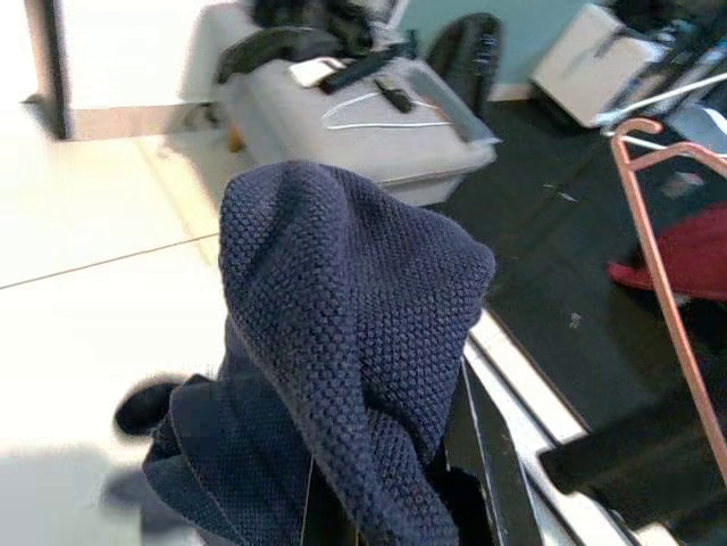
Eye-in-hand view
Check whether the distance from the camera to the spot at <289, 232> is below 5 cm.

no

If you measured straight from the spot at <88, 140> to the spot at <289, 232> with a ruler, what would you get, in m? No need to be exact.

around 1.25 m

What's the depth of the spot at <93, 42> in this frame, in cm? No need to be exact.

around 97 cm

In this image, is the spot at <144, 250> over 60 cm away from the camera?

yes

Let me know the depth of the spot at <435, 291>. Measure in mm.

around 71 mm

